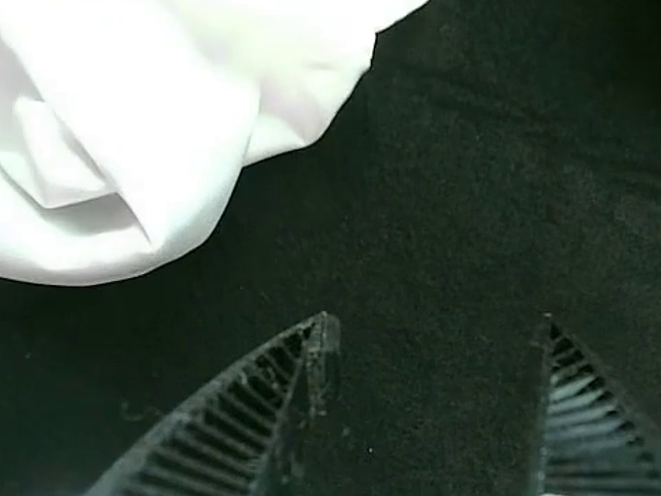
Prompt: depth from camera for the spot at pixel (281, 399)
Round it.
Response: 11 cm

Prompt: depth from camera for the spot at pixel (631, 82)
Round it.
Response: 23 cm

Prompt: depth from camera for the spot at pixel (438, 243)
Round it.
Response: 22 cm

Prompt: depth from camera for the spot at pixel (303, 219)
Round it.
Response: 22 cm

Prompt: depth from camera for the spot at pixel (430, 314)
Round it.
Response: 22 cm

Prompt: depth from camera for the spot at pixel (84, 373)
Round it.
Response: 21 cm

